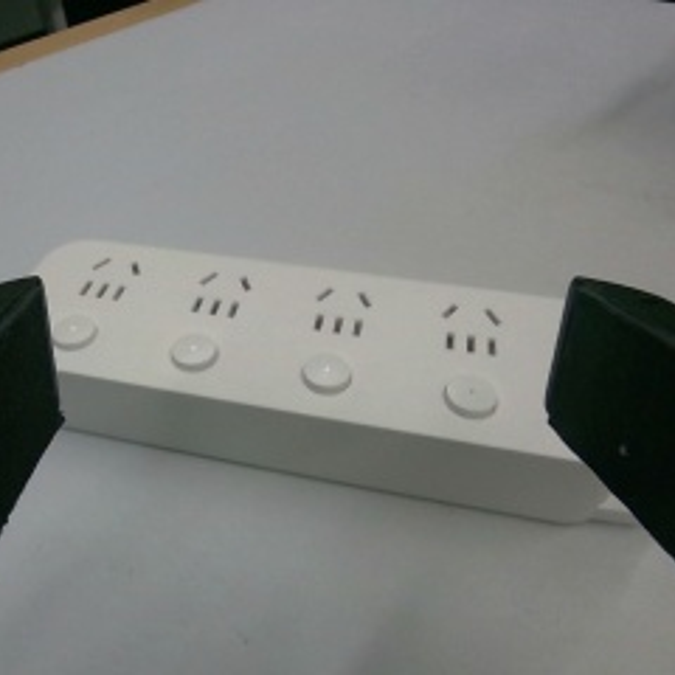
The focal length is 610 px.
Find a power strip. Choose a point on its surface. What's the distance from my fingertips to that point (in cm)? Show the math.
Where the fingertips would meet: at (313, 348), depth ≈ 11.2 cm
Power strip: at (322, 372), depth ≈ 18.3 cm
Ahead = object depth − fingertip depth = 18.3 − 11.2 = 7.1 cm
Right of the fingertips ≈ 0.9 cm
Down from the fingertips ≈ 0.8 cm
Distance = √(ahead² + right² + down²) = √(7.1² + 0.9² + 0.8²) = 7.2 cm
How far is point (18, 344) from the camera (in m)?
0.089
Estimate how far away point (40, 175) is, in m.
0.343
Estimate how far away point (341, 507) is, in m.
0.187
